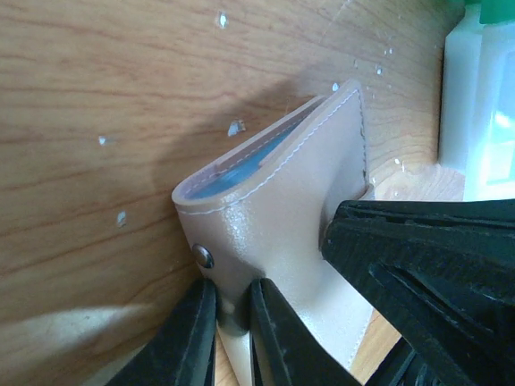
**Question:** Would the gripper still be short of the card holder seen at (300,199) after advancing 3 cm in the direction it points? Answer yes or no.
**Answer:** no

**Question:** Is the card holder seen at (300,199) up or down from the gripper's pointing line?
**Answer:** up

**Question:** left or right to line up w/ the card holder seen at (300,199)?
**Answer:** right

